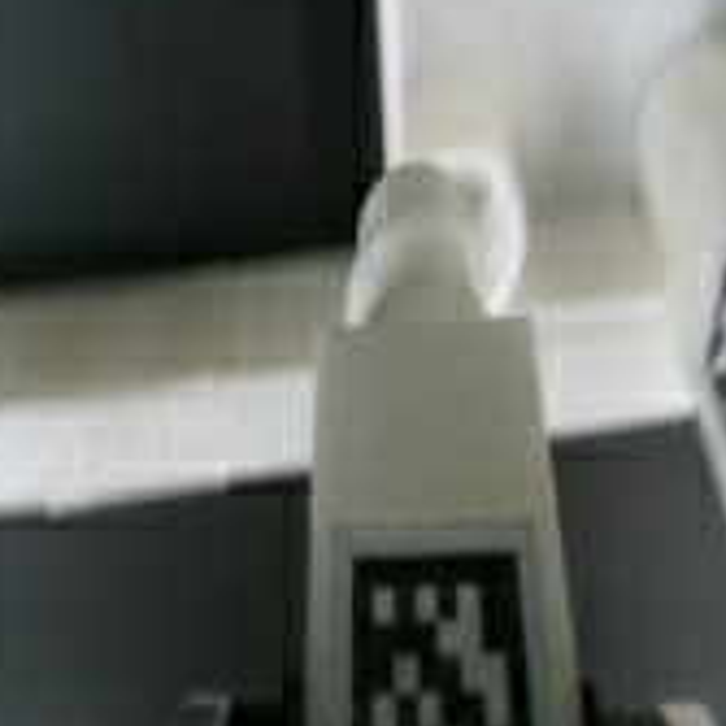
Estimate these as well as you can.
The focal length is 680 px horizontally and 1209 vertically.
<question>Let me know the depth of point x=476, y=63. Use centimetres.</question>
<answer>17.8 centimetres.</answer>
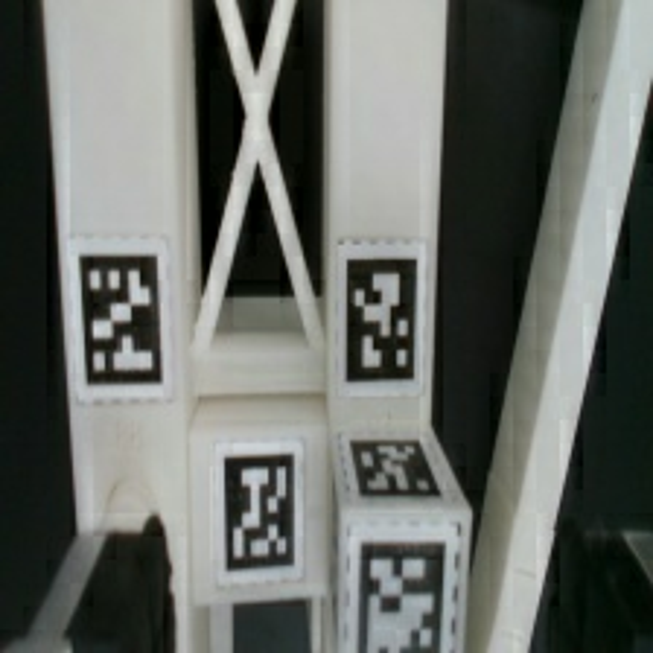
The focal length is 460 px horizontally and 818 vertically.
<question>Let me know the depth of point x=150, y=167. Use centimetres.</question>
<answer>11.8 centimetres.</answer>
